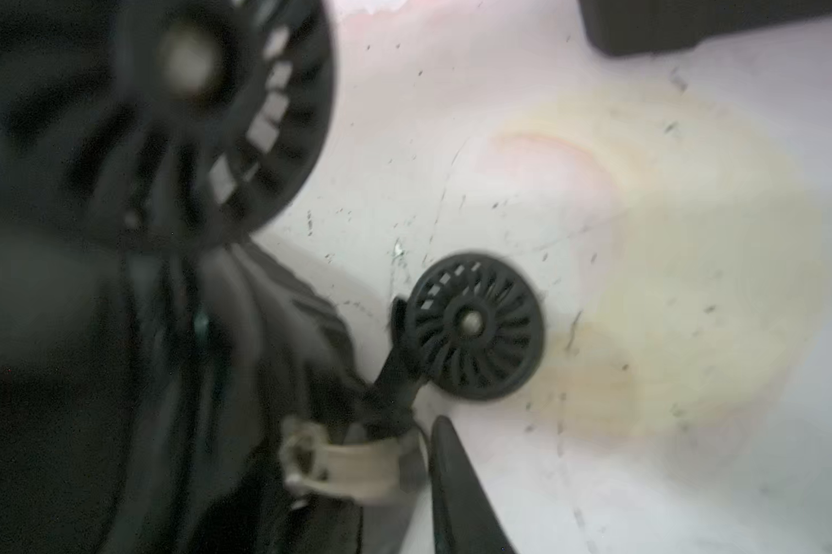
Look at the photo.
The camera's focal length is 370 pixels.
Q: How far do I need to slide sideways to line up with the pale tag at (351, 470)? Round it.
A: 1 centimeter to the left
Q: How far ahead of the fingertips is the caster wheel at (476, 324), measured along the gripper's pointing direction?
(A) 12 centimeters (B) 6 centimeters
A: (B) 6 centimeters
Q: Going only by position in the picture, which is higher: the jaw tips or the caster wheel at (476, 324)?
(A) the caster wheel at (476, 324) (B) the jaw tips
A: (A) the caster wheel at (476, 324)
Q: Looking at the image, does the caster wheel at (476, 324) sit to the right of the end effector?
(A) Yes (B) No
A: (A) Yes
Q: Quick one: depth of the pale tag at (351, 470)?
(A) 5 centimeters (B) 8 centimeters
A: (B) 8 centimeters
